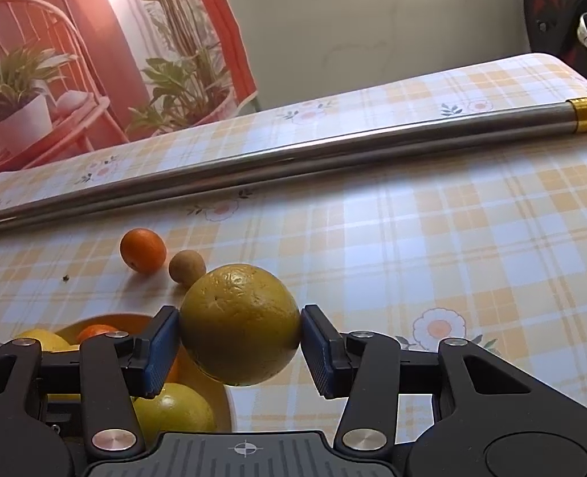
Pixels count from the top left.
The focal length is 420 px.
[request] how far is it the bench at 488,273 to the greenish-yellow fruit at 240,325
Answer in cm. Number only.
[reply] 18.8
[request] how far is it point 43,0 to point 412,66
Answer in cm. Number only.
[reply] 117.0
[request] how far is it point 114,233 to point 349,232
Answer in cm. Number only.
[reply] 23.0
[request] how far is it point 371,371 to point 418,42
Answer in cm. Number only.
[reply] 146.4
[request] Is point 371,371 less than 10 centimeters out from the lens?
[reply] Yes.
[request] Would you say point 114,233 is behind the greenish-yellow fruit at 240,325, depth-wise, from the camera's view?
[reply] Yes.
